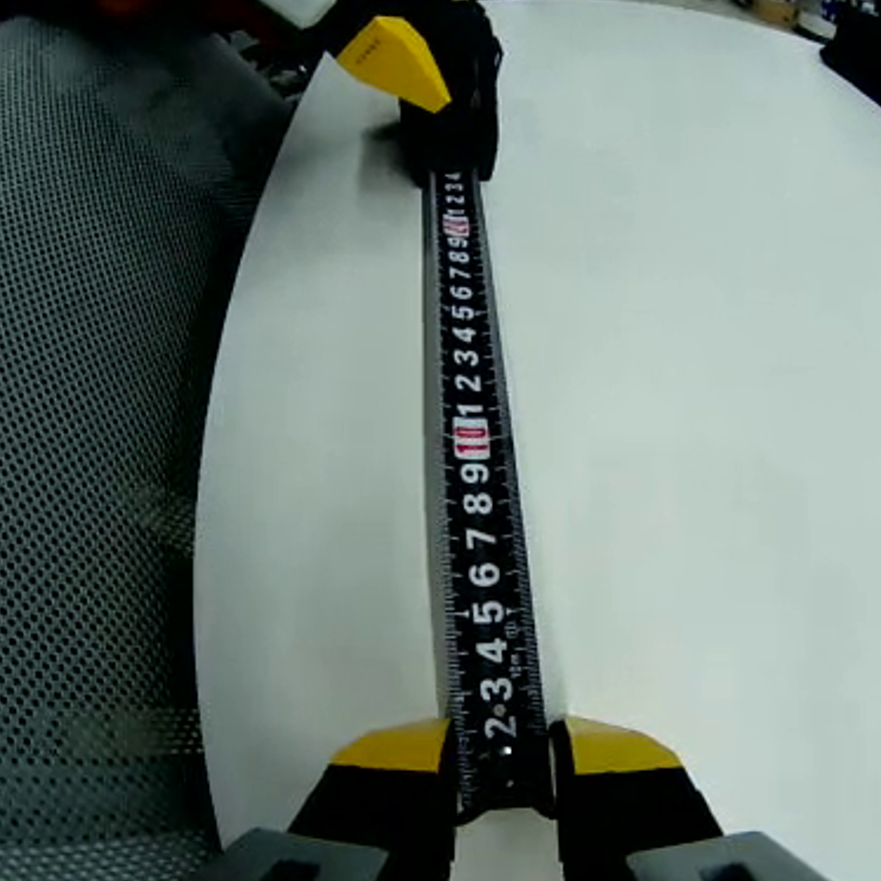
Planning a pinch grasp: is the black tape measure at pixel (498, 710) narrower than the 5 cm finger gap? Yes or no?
yes
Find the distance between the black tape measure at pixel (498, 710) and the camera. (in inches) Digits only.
4.7
